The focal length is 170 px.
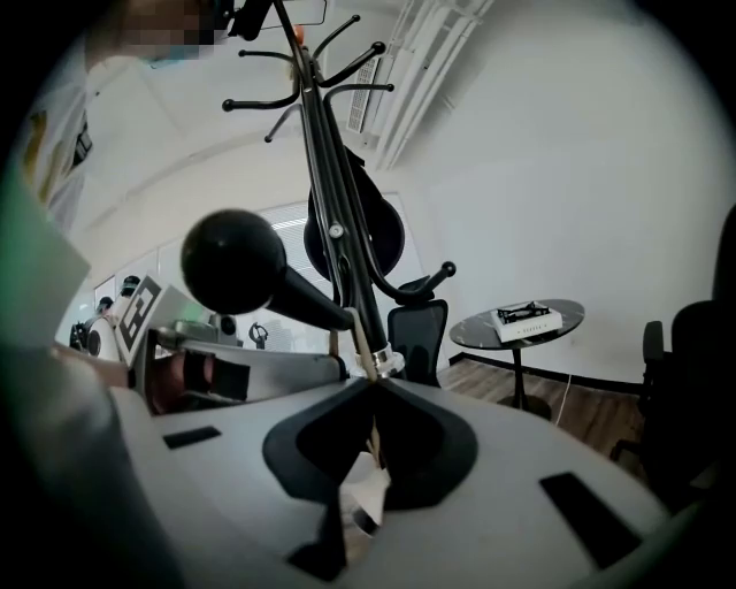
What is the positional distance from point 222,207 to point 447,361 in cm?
337.6

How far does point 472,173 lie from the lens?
51.49 inches

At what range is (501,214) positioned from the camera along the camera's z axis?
118.0 centimetres

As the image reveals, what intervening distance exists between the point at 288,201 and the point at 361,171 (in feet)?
6.279

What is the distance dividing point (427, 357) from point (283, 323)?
1376mm

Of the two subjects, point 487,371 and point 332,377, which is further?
point 487,371

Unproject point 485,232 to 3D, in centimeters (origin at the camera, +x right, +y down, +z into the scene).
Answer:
(105.6, -55.4, 138.9)

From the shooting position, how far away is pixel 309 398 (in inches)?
2.91

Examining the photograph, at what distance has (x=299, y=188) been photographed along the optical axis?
1.767m

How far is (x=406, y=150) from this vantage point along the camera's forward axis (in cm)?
195.9

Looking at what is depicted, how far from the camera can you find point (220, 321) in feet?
0.412

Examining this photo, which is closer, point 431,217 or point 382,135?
point 382,135

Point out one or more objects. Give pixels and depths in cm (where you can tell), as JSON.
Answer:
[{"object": "chrome ring", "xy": [385, 365]}, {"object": "small round table", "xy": [521, 344], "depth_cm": 55.4}, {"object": "thin beige rod", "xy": [362, 344]}]

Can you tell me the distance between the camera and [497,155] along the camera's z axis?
3.309 feet

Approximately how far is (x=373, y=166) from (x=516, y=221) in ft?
6.040

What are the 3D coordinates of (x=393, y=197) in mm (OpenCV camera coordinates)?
(287, -1224, 2048)

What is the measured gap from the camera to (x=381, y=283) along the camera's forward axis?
171mm

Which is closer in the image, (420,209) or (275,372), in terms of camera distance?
(275,372)
